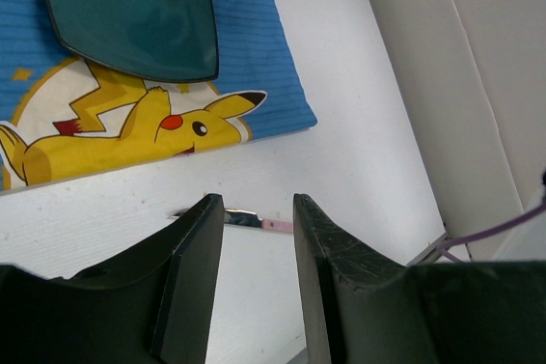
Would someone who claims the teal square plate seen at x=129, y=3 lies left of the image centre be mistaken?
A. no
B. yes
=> A
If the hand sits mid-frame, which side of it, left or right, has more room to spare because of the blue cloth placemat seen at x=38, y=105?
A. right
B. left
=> A
